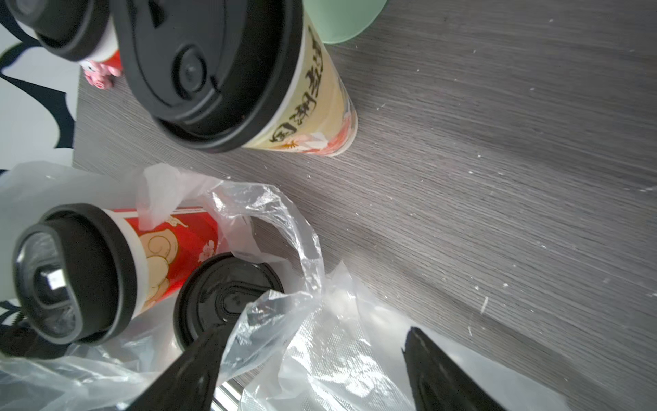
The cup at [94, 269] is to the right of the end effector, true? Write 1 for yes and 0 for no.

0

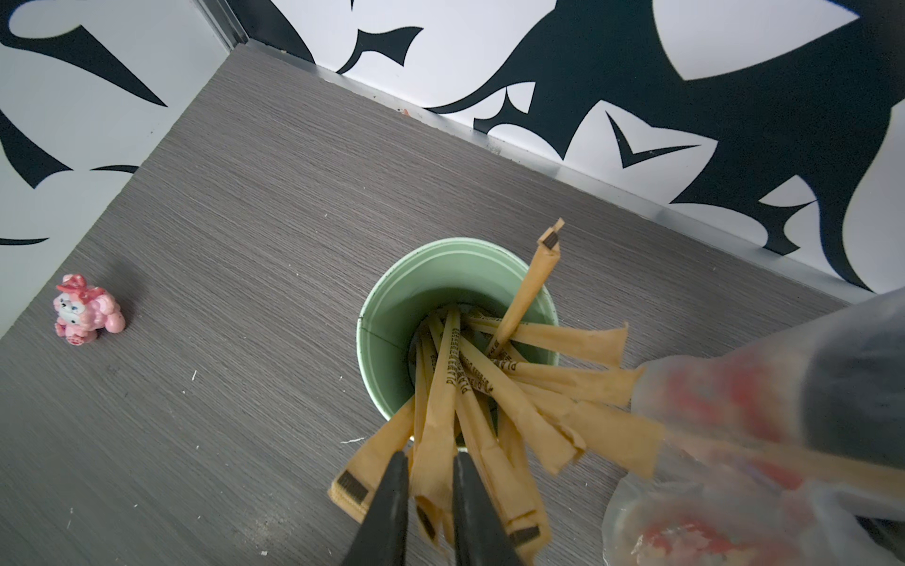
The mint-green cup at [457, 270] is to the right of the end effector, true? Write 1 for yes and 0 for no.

1

